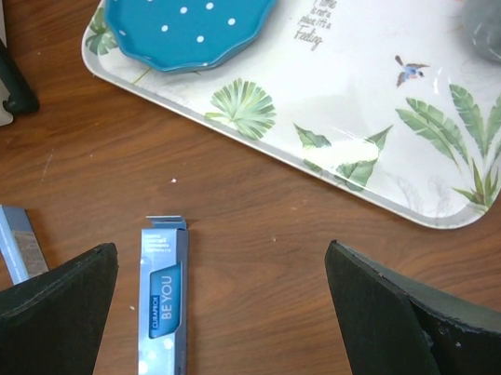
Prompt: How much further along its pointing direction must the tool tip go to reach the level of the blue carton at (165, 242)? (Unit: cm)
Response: Estimated 11 centimeters.

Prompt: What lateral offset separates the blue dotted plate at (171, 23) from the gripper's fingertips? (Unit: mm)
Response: Just about 55 millimeters left.

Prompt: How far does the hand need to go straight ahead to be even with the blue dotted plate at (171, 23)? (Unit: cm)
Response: 32 centimeters ahead.

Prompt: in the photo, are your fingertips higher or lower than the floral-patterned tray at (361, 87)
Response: The fingertips are lower in the photo.

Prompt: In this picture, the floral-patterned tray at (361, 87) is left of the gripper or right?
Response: Looks like right.

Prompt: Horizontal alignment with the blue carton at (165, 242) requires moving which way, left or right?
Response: Looks like left.

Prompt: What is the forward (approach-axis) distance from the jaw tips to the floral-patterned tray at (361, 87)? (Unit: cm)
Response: Around 23 centimeters to go.

